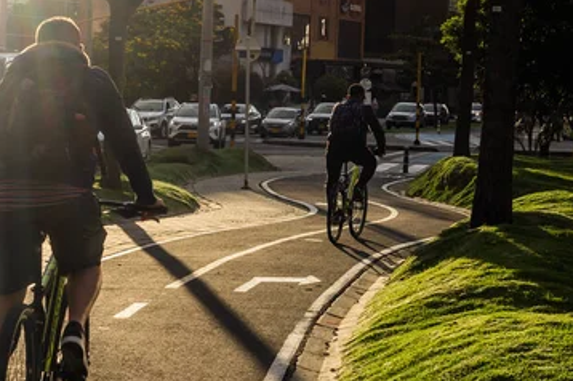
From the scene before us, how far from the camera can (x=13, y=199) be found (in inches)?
241

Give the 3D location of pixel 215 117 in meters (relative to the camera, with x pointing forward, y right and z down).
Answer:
(51.62, -2.38, -2.43)

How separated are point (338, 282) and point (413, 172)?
28585 millimetres

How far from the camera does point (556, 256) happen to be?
12.8 meters

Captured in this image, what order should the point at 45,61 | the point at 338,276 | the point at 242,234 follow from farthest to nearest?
the point at 242,234
the point at 338,276
the point at 45,61

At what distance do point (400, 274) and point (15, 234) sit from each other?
27.0 feet

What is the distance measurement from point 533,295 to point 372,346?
4.69 ft

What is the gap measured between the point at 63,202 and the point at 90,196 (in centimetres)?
16

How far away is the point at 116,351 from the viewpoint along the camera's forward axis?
9.95 metres

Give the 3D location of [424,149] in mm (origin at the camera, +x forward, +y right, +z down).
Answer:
(58342, 5223, -1540)

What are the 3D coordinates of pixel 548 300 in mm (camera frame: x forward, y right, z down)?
(10511, 1776, 744)

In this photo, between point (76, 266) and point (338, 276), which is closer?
point (76, 266)

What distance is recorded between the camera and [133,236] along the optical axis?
19366 millimetres

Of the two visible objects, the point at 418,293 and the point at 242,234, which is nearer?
the point at 418,293

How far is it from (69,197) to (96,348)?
158 inches

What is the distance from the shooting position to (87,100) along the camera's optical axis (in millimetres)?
6257

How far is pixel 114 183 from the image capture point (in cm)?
2323

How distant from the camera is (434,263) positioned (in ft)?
45.7

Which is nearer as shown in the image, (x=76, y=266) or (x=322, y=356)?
(x=76, y=266)

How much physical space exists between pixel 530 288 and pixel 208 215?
1427cm

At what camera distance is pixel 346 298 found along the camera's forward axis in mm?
13558

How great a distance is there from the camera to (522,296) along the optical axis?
10697 mm

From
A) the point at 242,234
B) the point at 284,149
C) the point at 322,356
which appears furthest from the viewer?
the point at 284,149
